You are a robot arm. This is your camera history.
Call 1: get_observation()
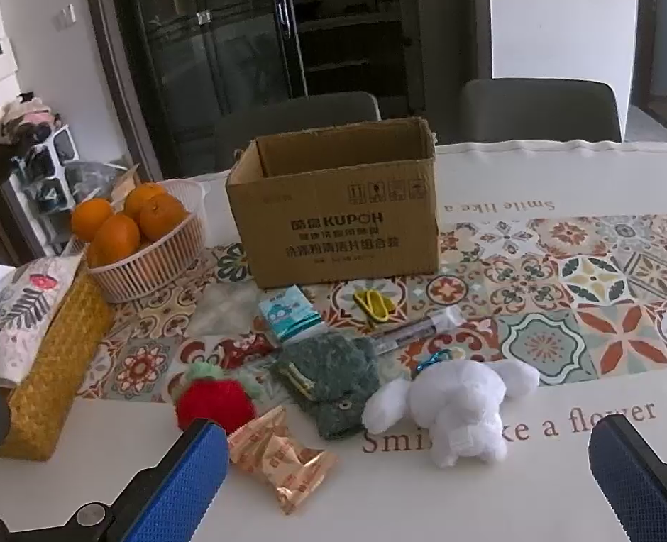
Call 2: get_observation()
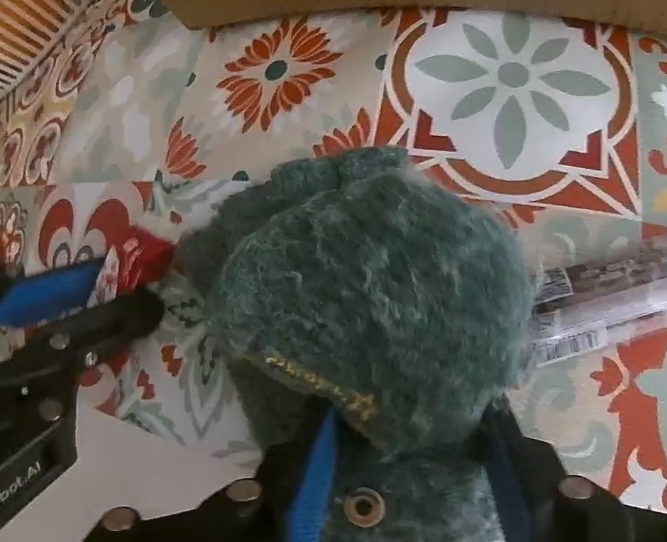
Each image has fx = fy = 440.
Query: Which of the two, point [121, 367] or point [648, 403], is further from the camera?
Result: I'd go with point [121, 367].
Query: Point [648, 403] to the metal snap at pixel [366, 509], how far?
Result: 9.0cm
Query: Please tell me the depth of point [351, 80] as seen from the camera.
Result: 15.2cm from the camera.
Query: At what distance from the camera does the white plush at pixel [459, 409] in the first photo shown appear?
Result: It's roughly 31.0cm from the lens.
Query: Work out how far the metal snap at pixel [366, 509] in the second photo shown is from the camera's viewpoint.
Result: Approximately 9.8cm.
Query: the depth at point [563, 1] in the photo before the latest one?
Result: 121.9cm from the camera.
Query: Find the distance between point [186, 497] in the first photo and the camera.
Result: The depth is 8.8cm.
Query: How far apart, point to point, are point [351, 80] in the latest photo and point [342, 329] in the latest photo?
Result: Approximately 9.8cm.
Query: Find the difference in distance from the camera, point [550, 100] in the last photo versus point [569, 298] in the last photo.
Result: Just about 2.4cm.
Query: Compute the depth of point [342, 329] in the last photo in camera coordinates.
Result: Point [342, 329] in the last photo sits about 10.2cm away.
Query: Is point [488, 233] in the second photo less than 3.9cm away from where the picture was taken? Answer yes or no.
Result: No
